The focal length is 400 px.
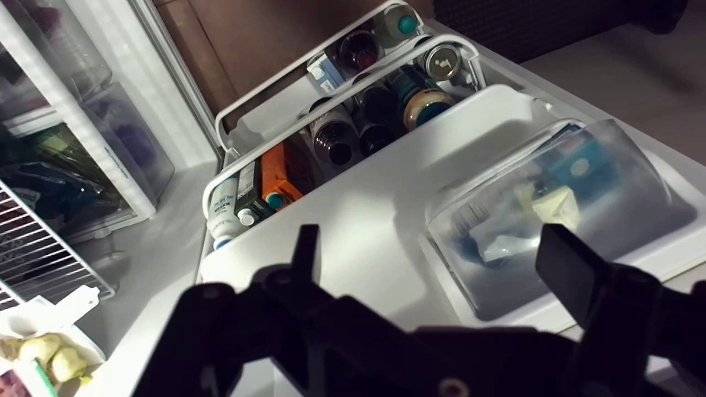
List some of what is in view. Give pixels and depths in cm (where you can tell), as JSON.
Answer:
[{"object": "transparent lidded bin", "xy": [496, 287]}, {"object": "teal box", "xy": [584, 166], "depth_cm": 42.1}, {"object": "orange carton", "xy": [281, 171], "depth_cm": 74.5}, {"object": "white bottle", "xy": [223, 211], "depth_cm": 76.4}]

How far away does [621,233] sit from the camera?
1.318 ft

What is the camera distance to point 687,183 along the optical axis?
0.389 meters

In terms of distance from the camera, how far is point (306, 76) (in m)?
1.154

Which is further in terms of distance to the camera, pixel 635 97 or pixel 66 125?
pixel 635 97

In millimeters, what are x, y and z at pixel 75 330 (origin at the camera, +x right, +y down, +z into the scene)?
(-480, 224, 693)

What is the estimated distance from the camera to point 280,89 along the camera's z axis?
1194mm

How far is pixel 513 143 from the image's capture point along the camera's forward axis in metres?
0.621

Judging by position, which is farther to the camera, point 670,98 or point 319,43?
point 319,43

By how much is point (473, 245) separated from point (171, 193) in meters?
1.019

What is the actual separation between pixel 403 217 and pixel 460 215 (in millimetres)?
205

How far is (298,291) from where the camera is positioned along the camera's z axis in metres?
0.110

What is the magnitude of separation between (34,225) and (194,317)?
0.868 metres

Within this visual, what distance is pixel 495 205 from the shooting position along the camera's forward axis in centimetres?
43.8

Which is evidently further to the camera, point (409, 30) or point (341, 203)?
point (409, 30)

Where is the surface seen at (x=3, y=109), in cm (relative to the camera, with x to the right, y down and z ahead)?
(-83.5, -21.3, 95.7)

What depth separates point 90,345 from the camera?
717 millimetres

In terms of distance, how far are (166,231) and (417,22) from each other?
2.766 ft
